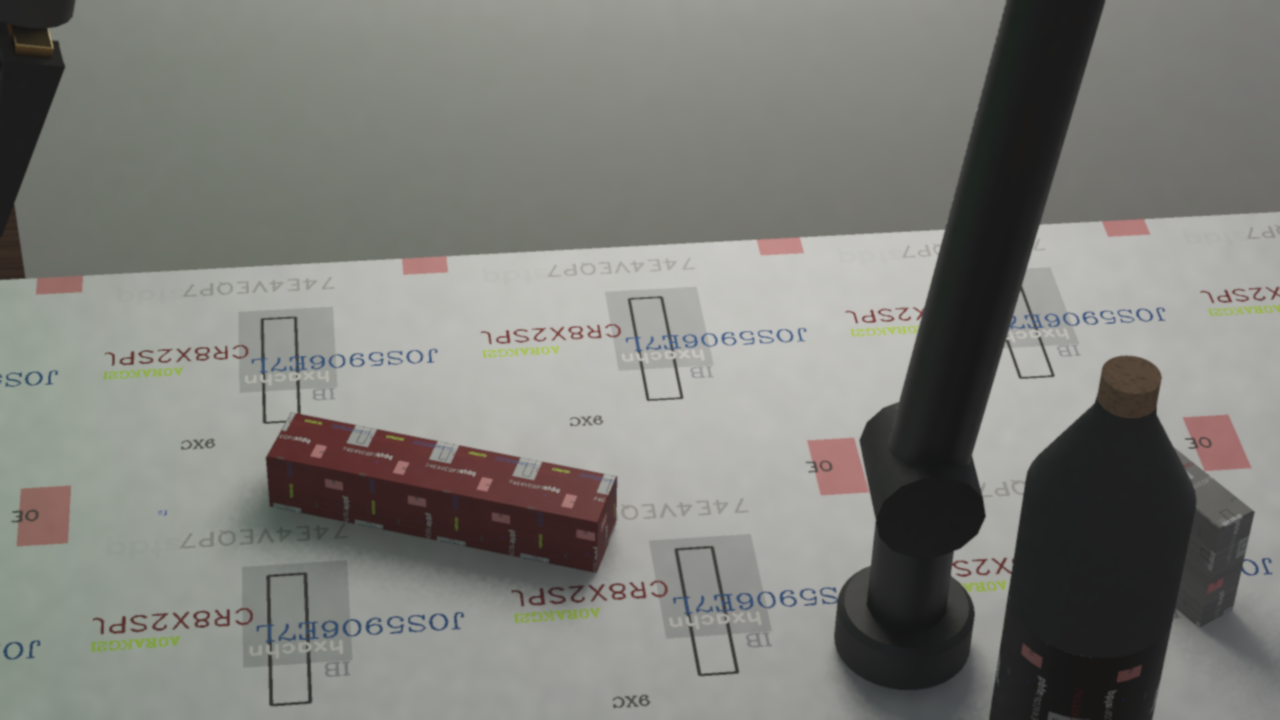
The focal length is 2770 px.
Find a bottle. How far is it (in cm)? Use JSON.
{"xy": [1097, 561], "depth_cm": 140.1}
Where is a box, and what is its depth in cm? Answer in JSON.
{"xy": [442, 491], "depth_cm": 169.6}
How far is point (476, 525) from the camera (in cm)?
170.6
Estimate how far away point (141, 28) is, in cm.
211.4
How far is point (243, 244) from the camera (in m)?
2.255
